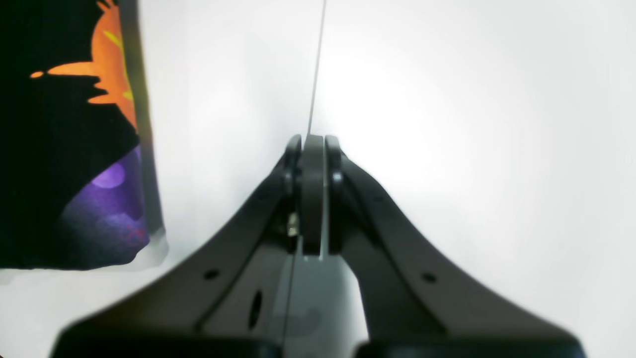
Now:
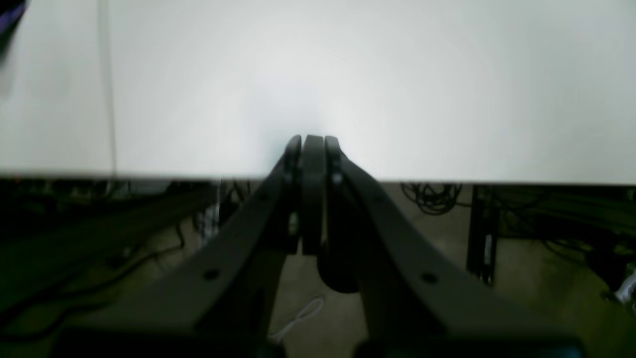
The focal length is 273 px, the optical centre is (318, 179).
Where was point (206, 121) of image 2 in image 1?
out of view
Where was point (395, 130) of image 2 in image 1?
out of view
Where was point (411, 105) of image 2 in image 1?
out of view
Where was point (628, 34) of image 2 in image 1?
out of view
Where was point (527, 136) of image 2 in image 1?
out of view
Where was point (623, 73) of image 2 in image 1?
out of view
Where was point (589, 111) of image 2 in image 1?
out of view
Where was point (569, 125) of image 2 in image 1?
out of view
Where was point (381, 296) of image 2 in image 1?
on the gripper
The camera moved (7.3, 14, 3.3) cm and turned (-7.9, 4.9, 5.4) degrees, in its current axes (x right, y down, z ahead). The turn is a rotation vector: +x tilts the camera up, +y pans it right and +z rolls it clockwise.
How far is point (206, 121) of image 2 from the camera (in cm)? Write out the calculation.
Match in image 1: out of view, so can't triangulate
Depth by eye ≈ 15.5 cm
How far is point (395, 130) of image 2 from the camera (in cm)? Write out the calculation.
Match in image 1: out of view, so can't triangulate
Depth by eye ≈ 16.5 cm
